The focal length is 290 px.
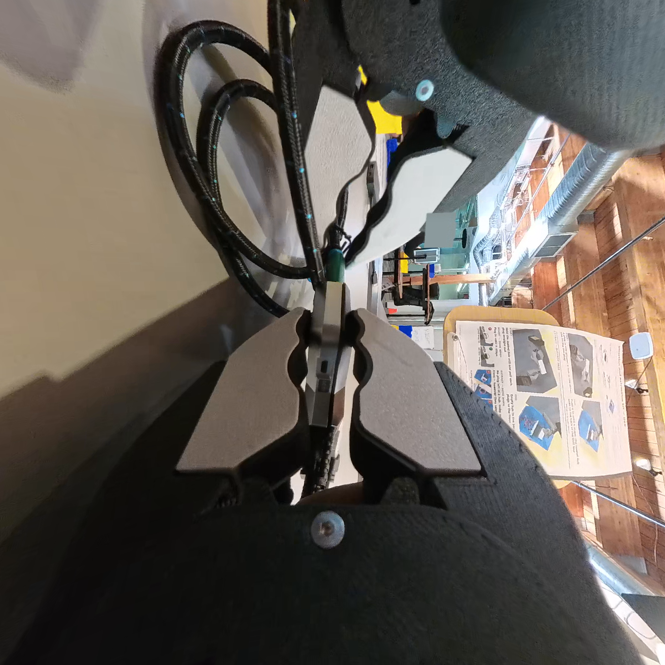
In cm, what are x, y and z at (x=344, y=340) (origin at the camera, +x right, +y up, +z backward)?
(0.5, -0.4, -12.5)

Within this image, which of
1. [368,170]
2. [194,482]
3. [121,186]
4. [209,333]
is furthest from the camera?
[368,170]

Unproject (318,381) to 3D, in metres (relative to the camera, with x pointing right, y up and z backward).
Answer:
(-0.006, -0.022, -0.128)

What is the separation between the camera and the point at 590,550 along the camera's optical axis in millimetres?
2984

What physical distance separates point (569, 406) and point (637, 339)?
3.389 m

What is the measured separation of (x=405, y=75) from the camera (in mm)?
97

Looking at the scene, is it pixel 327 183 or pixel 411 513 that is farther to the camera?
pixel 327 183

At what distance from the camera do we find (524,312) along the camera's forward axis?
0.593 m

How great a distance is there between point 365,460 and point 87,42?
136 mm

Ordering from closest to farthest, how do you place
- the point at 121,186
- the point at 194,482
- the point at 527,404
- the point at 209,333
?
the point at 194,482, the point at 121,186, the point at 209,333, the point at 527,404

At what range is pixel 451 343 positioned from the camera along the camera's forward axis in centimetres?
56.9

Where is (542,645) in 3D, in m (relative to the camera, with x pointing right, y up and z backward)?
(0.028, -0.042, -0.038)

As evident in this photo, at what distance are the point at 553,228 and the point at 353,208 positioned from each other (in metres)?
4.533

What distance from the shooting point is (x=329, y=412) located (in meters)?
0.130

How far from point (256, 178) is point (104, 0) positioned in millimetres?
83

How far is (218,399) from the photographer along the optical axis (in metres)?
0.081

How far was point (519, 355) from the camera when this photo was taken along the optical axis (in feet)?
1.855

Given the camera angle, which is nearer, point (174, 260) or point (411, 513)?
point (411, 513)

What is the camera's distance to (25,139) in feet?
0.220

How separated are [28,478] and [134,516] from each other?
3.6 centimetres

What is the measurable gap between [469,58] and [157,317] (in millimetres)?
109

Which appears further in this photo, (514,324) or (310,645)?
(514,324)

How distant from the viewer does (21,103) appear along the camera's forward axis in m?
0.066
